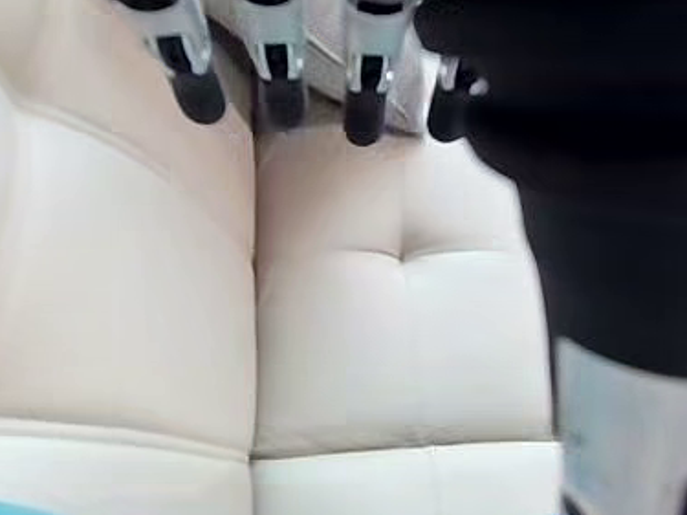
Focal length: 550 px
[request] Of the two, the surface at (261, 427) and the surface at (638, 440), which is closest to the camera?
[reply] the surface at (638, 440)
[request] Say the depth of the surface at (654, 103).
[reply] 0.050 m
[request] Check if the surface at (299, 101) is closer to camera than the surface at (634, 396). Return a boolean.
[reply] false
[request] Is the surface at (195, 101) or the surface at (389, 257) the nearer one?
[reply] the surface at (195, 101)
[request] Based on this photo, what's the distance between the surface at (634, 396) and the surface at (261, 427)?
[reply] 0.518 m
